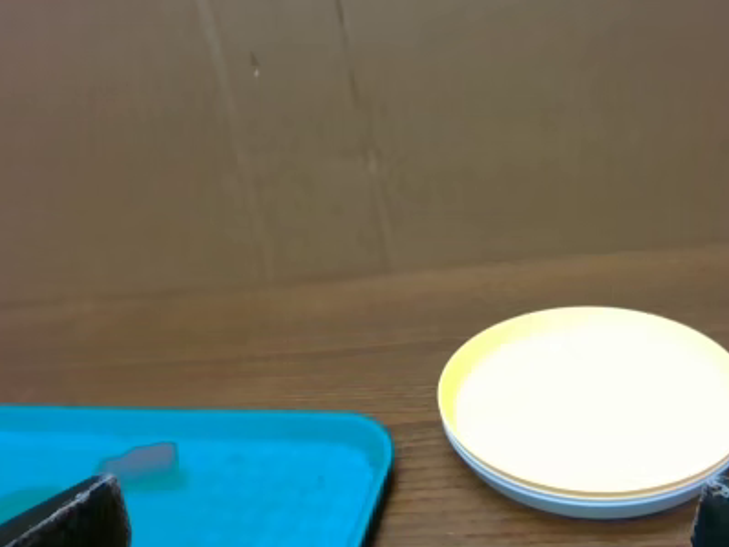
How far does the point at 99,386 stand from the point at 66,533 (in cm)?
51.9

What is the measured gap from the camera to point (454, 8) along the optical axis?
0.532 meters

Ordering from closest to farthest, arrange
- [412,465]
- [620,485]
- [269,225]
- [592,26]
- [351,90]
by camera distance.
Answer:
[620,485] → [412,465] → [592,26] → [351,90] → [269,225]

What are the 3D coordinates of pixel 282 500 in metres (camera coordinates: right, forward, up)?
(-0.050, 0.361, -0.138)

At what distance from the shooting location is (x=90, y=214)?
728 mm

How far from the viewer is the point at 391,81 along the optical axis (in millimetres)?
574

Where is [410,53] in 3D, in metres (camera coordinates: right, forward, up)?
(0.044, 0.559, 0.205)

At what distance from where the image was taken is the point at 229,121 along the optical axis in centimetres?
63.4

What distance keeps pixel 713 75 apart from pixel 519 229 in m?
0.218

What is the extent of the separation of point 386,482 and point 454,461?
1.72 inches

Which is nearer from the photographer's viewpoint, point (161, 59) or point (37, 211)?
point (161, 59)

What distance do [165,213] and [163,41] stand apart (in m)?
0.187

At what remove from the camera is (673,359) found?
0.383m

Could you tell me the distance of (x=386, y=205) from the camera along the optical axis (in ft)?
2.059

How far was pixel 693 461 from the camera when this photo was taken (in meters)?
0.305

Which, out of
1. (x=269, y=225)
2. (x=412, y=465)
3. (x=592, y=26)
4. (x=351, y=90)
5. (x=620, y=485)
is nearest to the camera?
(x=620, y=485)

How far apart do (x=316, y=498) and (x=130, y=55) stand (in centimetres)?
49.9

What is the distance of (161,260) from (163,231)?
3.9 cm

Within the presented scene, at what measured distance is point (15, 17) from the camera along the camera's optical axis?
2.120 feet

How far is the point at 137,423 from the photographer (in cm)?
46.4

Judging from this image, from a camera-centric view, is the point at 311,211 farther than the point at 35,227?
No

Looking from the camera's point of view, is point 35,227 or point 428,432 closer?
point 428,432

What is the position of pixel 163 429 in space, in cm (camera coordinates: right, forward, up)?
(-15.0, 45.4, -11.7)
